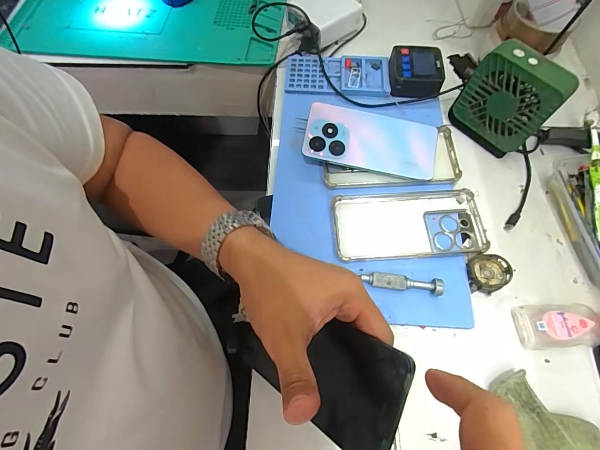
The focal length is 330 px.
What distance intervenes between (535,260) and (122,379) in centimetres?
42.9

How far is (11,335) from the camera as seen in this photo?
0.173 metres

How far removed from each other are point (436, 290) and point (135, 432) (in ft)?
0.974

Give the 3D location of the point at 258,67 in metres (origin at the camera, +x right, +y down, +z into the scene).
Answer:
(-0.064, -0.243, 0.495)

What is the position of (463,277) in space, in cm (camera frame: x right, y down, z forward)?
(18.0, 5.7, 35.7)

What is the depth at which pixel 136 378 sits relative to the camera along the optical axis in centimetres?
26.7

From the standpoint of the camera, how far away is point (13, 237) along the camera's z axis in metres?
0.190

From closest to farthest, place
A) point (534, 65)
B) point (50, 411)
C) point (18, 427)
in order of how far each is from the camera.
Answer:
point (18, 427), point (50, 411), point (534, 65)

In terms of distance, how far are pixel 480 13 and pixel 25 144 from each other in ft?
2.010

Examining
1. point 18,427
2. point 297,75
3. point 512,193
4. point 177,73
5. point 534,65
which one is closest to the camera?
point 18,427

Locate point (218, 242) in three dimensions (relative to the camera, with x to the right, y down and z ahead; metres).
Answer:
(-0.067, 0.014, 0.271)

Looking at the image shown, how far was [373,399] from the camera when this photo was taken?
0.281 metres

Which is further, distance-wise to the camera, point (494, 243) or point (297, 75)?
point (297, 75)

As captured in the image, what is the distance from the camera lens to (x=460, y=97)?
0.406 m

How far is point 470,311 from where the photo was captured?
34.9 centimetres

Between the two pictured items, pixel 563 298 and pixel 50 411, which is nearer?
pixel 50 411

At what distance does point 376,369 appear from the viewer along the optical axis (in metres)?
0.283

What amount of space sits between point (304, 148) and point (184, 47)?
0.303 meters

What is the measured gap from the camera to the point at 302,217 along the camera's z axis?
1.268 ft

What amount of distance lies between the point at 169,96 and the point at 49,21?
23.7 cm

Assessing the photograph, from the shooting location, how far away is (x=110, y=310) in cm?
24.9

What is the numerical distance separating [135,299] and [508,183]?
17.33 inches

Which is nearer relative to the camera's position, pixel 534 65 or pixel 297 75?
pixel 534 65
